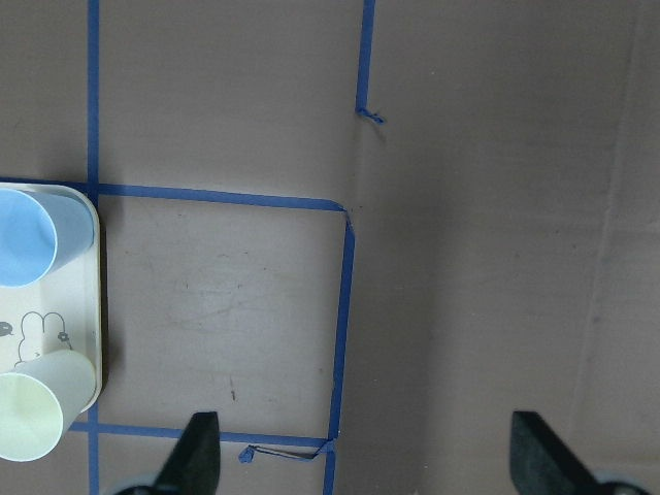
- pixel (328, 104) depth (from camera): 43 centimeters
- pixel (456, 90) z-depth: 43 centimeters
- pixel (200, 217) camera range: 45 centimeters
